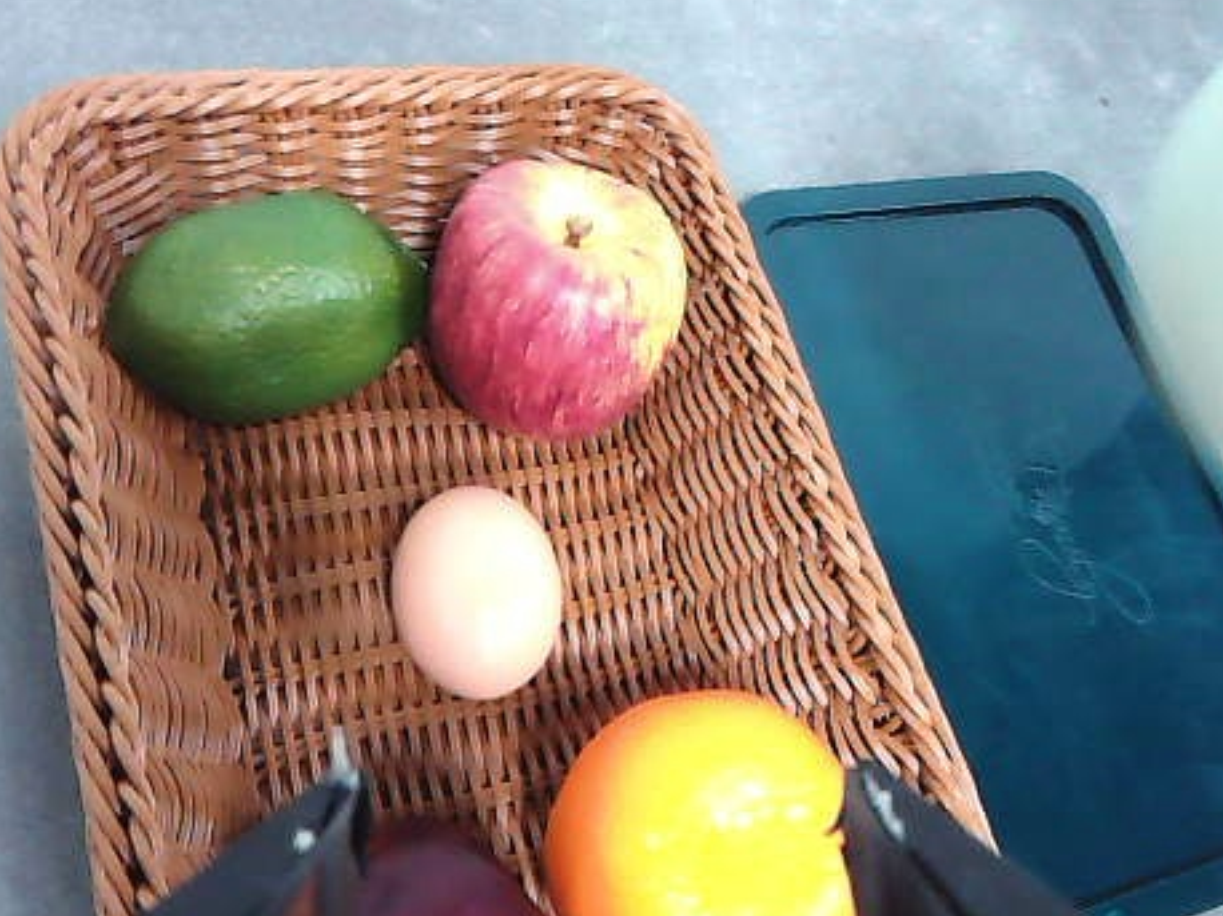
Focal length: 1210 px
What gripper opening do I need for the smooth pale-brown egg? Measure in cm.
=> Approx. 4.3 centimeters
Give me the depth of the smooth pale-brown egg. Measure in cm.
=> Approx. 30.5 centimeters
